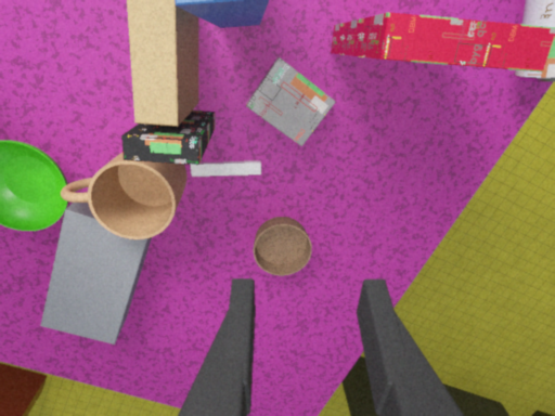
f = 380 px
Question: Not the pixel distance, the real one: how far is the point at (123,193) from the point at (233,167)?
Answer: 13.0 cm.

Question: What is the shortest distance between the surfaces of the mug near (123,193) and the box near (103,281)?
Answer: 1.0 cm.

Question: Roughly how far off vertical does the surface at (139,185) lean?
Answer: 90°.

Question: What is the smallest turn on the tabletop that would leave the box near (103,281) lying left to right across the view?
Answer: 68°.

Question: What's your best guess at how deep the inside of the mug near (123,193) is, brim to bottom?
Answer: 7.5 cm.

